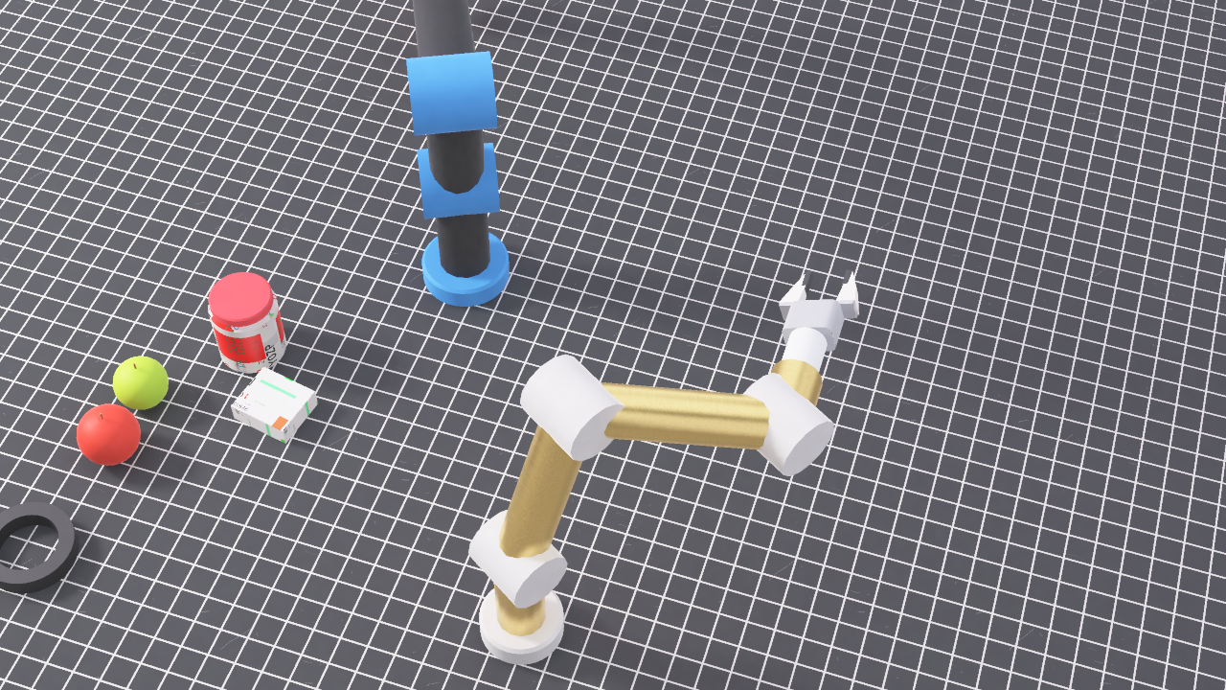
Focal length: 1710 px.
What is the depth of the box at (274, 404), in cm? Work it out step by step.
Real size ≈ 8.7 cm
Endpoints: (244, 389), (303, 419)
Apparent size = √((303 - 244)² + (419 - 389)²) = 66 px
Depth = focal length · real size / apparent size = 1710 · 8.7 / 66 = 225.4 cm
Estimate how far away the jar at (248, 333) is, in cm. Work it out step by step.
Real size ≈ 13.1 cm
Endpoints: (234, 273), (258, 371)
Apparent size = √((258 - 234)² + (371 - 273)²) = 101 px
Depth = focal length · real size / apparent size = 1710 · 13.1 / 101 = 221.8 cm
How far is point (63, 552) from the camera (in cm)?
203.6
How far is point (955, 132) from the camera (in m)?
2.506
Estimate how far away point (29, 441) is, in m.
2.159
